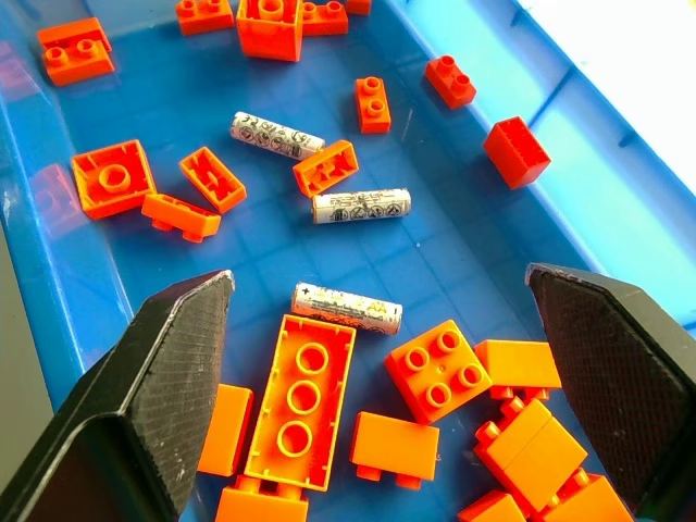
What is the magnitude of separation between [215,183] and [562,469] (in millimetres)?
181

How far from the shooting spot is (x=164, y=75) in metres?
0.235

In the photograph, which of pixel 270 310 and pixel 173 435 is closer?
pixel 173 435

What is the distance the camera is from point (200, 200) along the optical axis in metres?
0.203

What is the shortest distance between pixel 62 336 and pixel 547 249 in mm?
198

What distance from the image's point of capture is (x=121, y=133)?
216 mm

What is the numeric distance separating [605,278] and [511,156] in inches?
5.58

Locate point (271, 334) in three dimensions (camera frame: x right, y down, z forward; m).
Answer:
(-0.030, 0.031, 0.180)

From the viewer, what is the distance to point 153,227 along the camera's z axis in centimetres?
19.5

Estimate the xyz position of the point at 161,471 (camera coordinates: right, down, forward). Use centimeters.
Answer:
(-2.7, 3.1, 6.3)

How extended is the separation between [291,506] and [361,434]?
3.3 centimetres

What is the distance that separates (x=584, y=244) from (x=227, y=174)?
0.172m

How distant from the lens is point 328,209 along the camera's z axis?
19.9 centimetres

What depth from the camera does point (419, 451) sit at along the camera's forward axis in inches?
6.01

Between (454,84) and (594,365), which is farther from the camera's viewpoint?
(454,84)

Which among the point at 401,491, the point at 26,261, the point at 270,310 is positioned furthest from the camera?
the point at 270,310

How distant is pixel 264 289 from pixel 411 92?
140mm

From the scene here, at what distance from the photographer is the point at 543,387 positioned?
16.6cm

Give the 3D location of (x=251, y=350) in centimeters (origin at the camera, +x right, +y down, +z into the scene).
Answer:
(-3.7, 3.7, 17.7)

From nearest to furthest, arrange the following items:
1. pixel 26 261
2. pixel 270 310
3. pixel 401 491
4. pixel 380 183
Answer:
1. pixel 26 261
2. pixel 401 491
3. pixel 270 310
4. pixel 380 183

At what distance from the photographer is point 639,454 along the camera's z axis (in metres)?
0.065

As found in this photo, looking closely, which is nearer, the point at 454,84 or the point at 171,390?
the point at 171,390

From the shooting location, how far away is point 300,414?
156 millimetres
